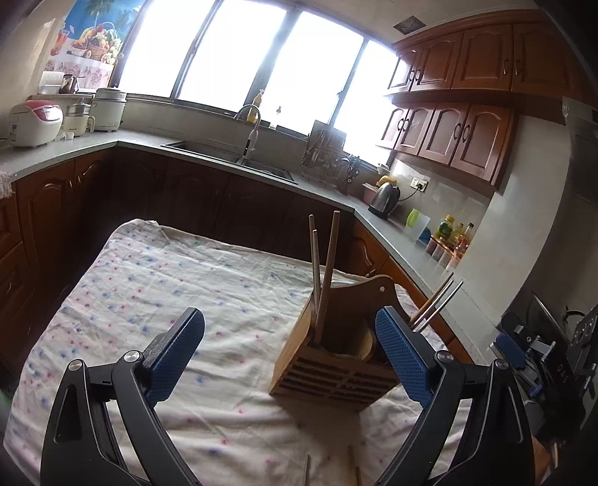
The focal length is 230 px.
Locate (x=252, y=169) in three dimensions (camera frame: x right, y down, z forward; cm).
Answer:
(-19.9, -43.7, 126.7)

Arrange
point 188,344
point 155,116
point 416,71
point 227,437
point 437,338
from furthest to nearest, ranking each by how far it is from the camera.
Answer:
point 155,116, point 416,71, point 437,338, point 227,437, point 188,344

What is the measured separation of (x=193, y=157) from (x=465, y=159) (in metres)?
1.372

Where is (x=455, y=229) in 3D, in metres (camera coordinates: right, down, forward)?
(0.967, -0.092, 1.068)

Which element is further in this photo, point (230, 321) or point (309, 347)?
point (230, 321)

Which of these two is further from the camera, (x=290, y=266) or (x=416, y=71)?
(x=416, y=71)

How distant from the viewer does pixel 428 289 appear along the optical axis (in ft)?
2.106

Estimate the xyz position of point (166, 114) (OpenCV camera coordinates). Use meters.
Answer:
(-0.931, -1.002, 1.389)

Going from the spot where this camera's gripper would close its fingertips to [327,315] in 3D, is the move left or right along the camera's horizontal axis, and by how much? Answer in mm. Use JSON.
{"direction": "right", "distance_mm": 47}

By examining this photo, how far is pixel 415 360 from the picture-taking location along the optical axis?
0.231ft

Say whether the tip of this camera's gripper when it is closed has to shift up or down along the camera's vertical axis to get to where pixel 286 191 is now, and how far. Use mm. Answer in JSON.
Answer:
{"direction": "up", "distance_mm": 319}

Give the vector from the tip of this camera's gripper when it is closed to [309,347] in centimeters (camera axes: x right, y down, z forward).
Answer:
(2.2, 6.4, 7.8)

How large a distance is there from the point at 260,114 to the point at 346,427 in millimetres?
1655

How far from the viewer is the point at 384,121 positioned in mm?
1609

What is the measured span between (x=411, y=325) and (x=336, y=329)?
10.0 centimetres

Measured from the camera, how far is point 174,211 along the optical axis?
1172 mm

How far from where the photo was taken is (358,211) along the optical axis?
4.103 ft

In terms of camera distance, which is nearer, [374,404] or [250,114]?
[374,404]

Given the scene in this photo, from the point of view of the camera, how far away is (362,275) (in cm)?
104.6

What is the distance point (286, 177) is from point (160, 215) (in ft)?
2.542

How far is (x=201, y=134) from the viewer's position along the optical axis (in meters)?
1.498

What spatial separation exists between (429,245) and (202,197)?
124.0cm

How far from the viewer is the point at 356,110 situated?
5.532 feet

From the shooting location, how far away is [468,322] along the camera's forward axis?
520mm

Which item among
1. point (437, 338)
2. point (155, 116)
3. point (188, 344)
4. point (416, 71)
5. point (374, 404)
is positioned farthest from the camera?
point (155, 116)

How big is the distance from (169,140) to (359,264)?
1387mm

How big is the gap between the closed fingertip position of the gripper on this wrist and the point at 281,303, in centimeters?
30.6
